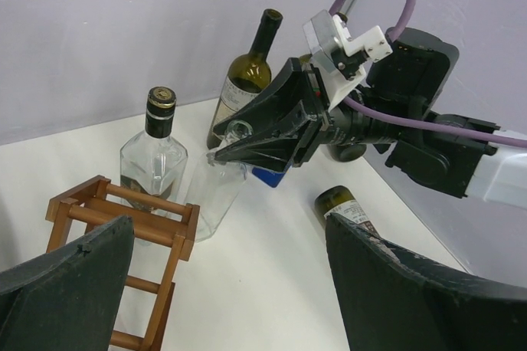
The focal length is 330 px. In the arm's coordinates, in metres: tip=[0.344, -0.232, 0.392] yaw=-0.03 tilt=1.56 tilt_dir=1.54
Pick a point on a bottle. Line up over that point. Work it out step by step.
Bottle: pixel (152, 154)
Where the gripper would land: below the image
Offset right in the image ≈ -0.049 m
Offset up in the image ≈ 0.181 m
Image right, in the arm's axes = (cos(yaw), sin(yaw)) = (cos(-0.03), sin(-0.03)) = (1.000, -0.030)
Image up, in the arm's axes = (-sin(yaw), cos(yaw)) = (0.030, 1.000)
Move = offset right × image right + offset up × image up = -0.049 × (1.000, -0.030) + 0.181 × (0.030, 1.000) = (-0.044, 0.182) m
New position = tip + move = (0.344, -0.232) + (-0.044, 0.182) = (0.300, -0.050) m
Distance to move = √((-0.044)² + 0.182²) = 0.187 m
Lined up before the move (within 0.02 m)? 0.187 ≥ 0.02, so no
